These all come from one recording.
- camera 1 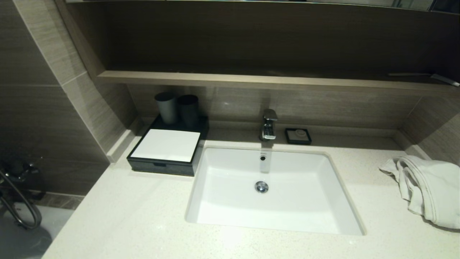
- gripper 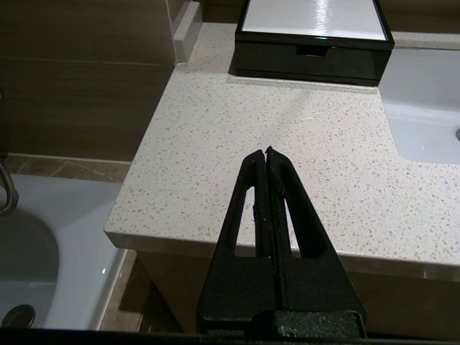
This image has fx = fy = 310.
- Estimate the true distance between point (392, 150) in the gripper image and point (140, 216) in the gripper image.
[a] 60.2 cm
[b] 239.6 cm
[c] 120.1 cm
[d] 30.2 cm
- d
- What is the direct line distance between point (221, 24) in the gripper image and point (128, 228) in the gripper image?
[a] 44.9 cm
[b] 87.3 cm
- a
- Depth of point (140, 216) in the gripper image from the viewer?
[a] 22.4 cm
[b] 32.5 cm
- b
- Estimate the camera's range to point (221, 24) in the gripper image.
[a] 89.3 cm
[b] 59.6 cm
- b
